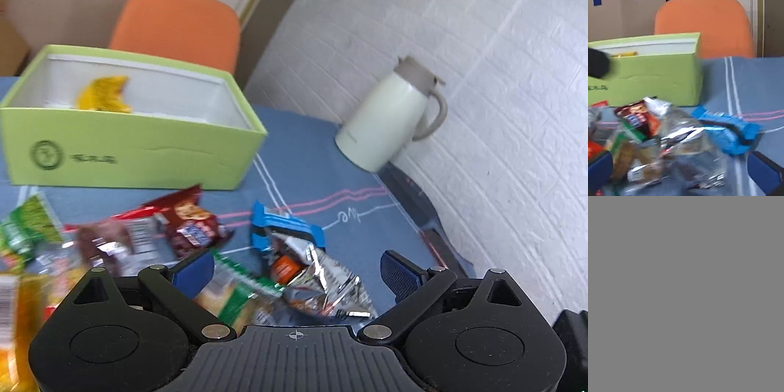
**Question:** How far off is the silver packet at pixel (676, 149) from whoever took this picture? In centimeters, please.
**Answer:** 17

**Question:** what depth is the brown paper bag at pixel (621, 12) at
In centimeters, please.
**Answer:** 91

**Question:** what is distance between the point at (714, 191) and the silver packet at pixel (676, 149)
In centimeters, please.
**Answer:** 5

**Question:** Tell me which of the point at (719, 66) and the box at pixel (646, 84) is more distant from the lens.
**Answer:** point at (719, 66)

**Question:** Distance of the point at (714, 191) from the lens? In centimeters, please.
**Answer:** 18

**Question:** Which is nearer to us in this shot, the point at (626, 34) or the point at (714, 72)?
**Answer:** point at (714, 72)

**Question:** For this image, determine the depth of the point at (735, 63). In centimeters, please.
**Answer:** 54

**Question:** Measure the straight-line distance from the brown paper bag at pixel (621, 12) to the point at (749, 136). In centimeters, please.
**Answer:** 84

